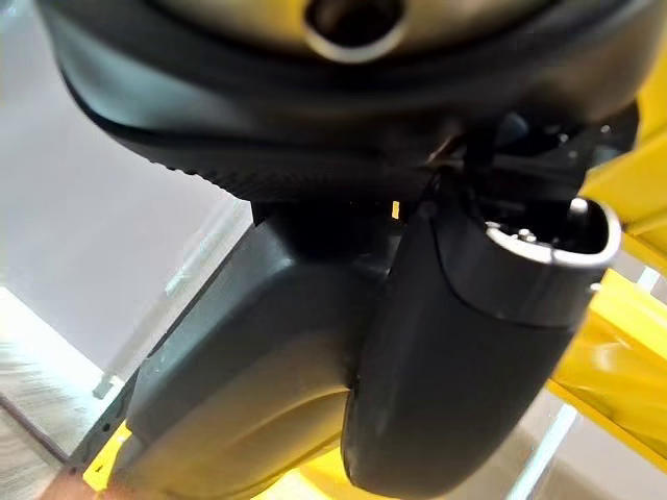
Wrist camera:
Query: From where this photo was taken, how far away is pixel (x=429, y=430)? A rough figure will do.
Result: 74 millimeters
Query: From where this photo was taken, how far away is pixel (x=306, y=110)? A rough figure will do.
Result: 48 millimeters
Query: From where this photo was taken, how far away is pixel (x=317, y=305)? A rough figure will do.
Result: 77 millimeters
Query: From where this photo was taken, how far away is pixel (x=415, y=213)? A rough figure will do.
Result: 64 millimeters
Query: From where this photo was taken, how far away is pixel (x=148, y=404)? A rough figure will do.
Result: 115 millimeters
